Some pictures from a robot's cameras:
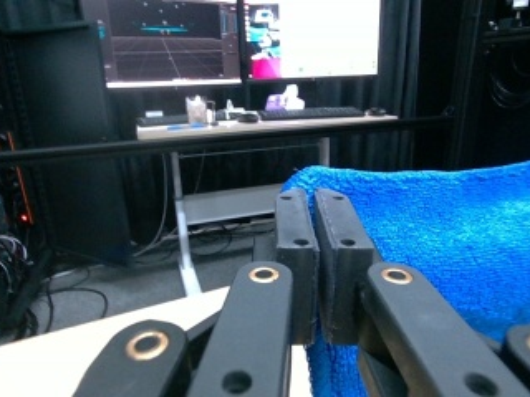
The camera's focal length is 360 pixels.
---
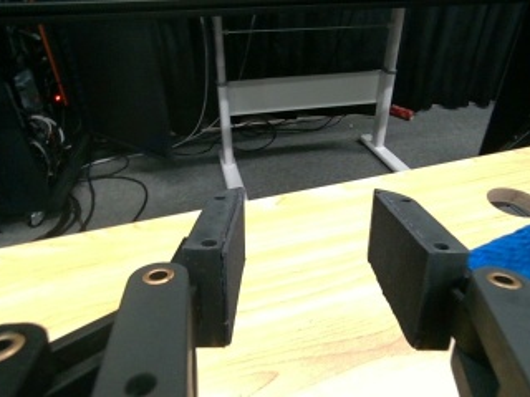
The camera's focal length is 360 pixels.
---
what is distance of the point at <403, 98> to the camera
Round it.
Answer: 2.1 m
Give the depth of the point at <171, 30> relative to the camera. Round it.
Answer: 1.6 m
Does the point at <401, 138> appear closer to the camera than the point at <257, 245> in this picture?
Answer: No
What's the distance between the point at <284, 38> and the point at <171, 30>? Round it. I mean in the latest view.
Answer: 0.5 m
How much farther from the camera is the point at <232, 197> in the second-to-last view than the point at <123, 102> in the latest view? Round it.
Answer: 0.3 m
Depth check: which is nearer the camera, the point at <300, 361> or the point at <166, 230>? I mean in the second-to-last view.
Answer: The point at <300, 361>
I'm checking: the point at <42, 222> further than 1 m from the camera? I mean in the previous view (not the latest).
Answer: Yes
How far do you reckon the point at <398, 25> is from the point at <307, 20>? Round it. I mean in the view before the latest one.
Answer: 1.0 m
